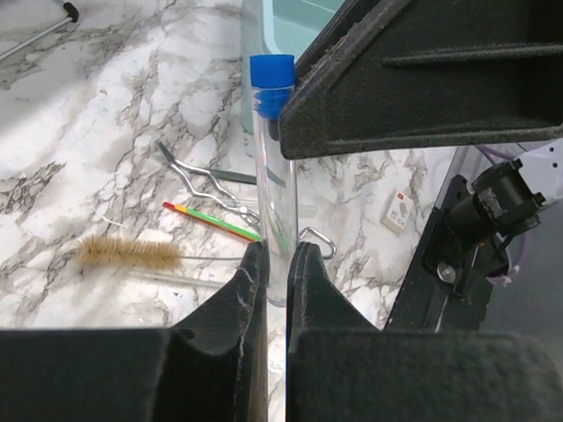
Question: How wide do my fingers need to spread to hold the blue cap at (271,65)? Measure in cm.
Answer: 1.2 centimetres

